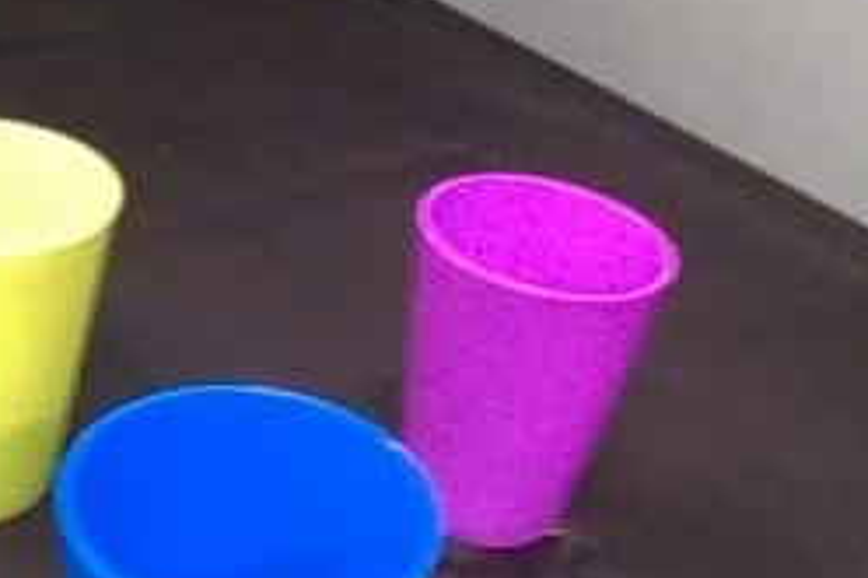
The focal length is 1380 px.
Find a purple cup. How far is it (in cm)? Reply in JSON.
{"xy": [484, 397], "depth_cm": 32.7}
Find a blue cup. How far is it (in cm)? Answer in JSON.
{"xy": [250, 534], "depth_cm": 27.7}
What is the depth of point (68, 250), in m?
0.29
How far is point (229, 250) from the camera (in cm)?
46.4
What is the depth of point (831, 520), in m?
0.40
